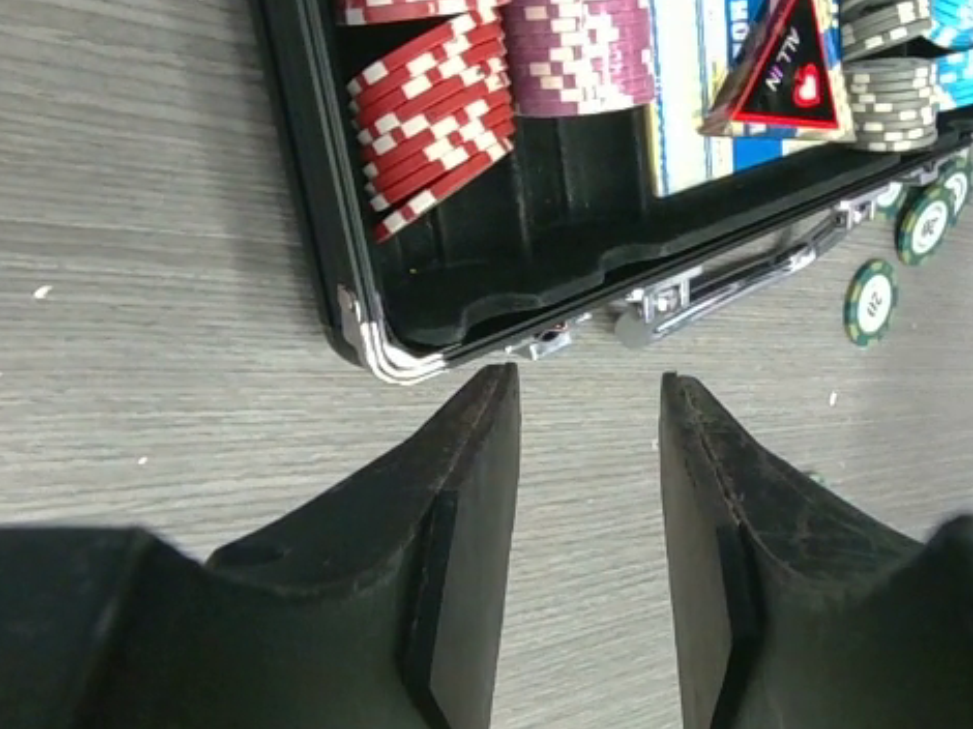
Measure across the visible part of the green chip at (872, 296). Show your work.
Real size ≈ 4.0 cm
Endpoints: (859, 345), (884, 259)
Size in the image = sqrt((884 - 859)^2 + (345 - 259)^2) = 90 px
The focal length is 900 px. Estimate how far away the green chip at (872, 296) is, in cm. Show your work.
Distance = focal length * real size / size in the image = 900 * 4.0 / 90 = 40.0 cm
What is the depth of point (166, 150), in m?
0.198
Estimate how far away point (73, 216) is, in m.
0.188
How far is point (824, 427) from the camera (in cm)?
40.4
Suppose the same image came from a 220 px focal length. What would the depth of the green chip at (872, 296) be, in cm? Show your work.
Distance = focal length * real size / size in the image = 220 * 4.0 / 90 = 9.8 cm
